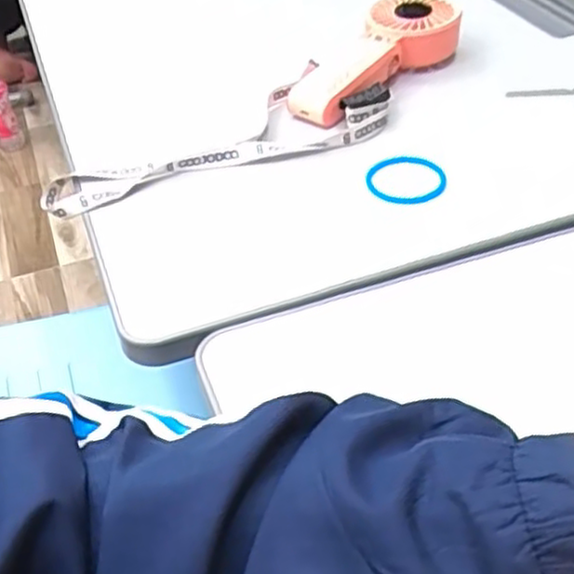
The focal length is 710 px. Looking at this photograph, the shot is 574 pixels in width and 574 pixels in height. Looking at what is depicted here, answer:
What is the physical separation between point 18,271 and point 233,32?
64.2cm

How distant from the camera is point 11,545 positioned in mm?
264

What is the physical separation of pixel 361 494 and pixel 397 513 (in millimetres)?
14

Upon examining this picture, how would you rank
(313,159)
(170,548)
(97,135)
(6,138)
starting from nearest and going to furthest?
(170,548), (313,159), (97,135), (6,138)

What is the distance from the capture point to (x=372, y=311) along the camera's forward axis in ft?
1.482

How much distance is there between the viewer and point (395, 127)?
57.7 cm

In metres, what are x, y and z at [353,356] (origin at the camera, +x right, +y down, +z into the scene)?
(0.044, 0.046, 0.469)

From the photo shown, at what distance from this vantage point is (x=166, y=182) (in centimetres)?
54.0

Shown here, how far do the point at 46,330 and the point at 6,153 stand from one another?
109.6cm

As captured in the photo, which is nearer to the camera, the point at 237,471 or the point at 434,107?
the point at 237,471

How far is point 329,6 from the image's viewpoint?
114.6 centimetres

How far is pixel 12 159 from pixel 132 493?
1645 mm

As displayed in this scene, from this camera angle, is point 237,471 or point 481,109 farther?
point 481,109

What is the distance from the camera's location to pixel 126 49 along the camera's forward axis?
111.3 centimetres

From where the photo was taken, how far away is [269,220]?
57.7 cm

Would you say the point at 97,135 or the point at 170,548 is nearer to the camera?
the point at 170,548

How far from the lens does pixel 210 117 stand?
4.258 ft

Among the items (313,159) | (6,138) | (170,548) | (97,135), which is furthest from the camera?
(6,138)

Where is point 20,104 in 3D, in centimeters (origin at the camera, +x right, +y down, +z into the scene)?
(-72.3, -49.3, 192.1)

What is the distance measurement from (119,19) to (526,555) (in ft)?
3.228

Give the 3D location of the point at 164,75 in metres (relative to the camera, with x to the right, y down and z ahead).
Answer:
(-0.205, -0.350, 1.197)

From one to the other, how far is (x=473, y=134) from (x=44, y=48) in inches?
29.41

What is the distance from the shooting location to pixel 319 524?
0.882ft
